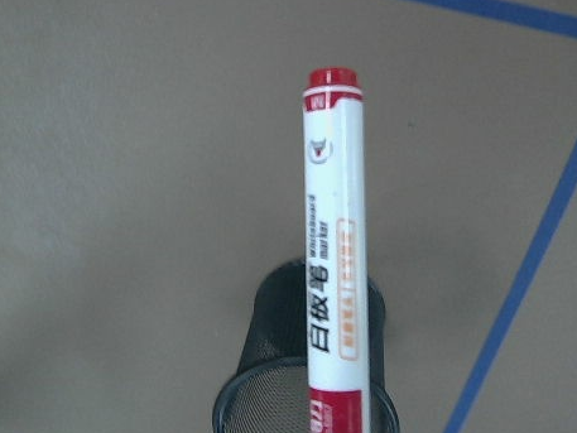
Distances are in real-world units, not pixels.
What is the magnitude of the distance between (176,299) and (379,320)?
135mm

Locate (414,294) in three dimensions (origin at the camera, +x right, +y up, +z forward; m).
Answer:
(0.080, -0.049, 0.371)

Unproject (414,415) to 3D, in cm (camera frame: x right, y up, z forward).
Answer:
(8.9, -14.0, 41.6)

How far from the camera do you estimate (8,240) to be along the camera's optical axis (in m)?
0.390

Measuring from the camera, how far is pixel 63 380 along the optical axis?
0.441 metres

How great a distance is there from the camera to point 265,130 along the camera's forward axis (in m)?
0.334

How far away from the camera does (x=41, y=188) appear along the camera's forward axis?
1.210ft

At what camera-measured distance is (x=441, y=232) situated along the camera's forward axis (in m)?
0.349

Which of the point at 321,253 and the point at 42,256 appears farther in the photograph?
the point at 42,256

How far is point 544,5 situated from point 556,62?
0.099 feet

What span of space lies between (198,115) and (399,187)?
0.123 m

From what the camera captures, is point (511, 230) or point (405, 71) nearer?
point (405, 71)

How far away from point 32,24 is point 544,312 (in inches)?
13.67

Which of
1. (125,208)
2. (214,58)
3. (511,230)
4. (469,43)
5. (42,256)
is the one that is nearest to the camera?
(469,43)

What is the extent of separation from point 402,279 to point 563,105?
0.452ft

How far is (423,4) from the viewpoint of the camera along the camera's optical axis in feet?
0.959

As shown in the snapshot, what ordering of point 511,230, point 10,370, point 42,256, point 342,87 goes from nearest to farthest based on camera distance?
1. point 342,87
2. point 511,230
3. point 42,256
4. point 10,370

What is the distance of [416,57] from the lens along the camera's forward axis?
305 millimetres

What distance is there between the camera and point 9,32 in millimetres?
326

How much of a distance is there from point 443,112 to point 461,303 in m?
0.126

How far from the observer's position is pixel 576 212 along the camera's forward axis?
13.13 inches

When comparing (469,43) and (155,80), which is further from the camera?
(155,80)

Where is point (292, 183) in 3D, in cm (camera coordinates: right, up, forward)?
(0.2, 2.0, 34.7)
